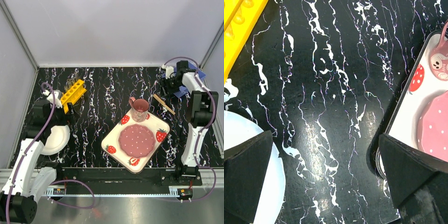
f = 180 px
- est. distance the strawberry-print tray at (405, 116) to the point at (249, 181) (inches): 13.3
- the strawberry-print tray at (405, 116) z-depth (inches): 14.9
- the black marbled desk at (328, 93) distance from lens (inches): 13.0
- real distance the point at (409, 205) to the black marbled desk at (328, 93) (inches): 10.0
